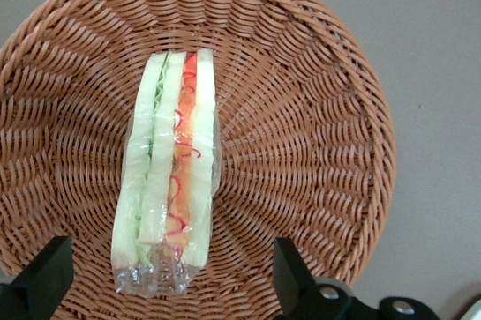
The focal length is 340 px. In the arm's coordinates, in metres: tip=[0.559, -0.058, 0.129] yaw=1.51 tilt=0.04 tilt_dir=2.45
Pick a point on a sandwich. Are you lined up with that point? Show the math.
Sandwich: at (169, 182)
Where the gripper would land: (176, 238)
Gap right in the picture: about -0.004 m
Gap up in the picture: about 0.024 m
Picture right, in the arm's axes = (cos(yaw), sin(yaw)) = (cos(1.51), sin(1.51)) = (0.061, 0.998)
Picture up, in the arm's axes = (-sin(yaw), cos(yaw)) = (-0.998, 0.061)
Move = gap right * picture right + gap up * picture up = -0.004 * (0.061, 0.998) + 0.024 * (-0.998, 0.061) = (-0.024, -0.003) m
Goal = tip + move = (0.559, -0.058) + (-0.024, -0.003) = (0.535, -0.061) m
Length of the move = sqrt((-0.024)^2 + (-0.003)^2) = 0.024 m
Lined up (within 0.02 m)? 0.024 >= 0.02, so no
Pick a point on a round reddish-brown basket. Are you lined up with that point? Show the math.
Round reddish-brown basket: at (313, 120)
Where the gripper would land: (176, 238)
Gap right in the picture: about 0.106 m
Gap up in the picture: about 0.047 m
Picture right, in the arm's axes = (cos(yaw), sin(yaw)) = (cos(1.51), sin(1.51)) = (0.061, 0.998)
Picture up, in the arm's axes = (-sin(yaw), cos(yaw)) = (-0.998, 0.061)
Move = gap right * picture right + gap up * picture up = 0.106 * (0.061, 0.998) + 0.047 * (-0.998, 0.061) = (-0.040, 0.109) m
Goal = tip + move = (0.559, -0.058) + (-0.040, 0.109) = (0.519, 0.051) m
Length of the move = sqrt((-0.040)^2 + 0.109^2) = 0.116 m
Lined up (within 0.02 m)? 0.116 >= 0.02, so no
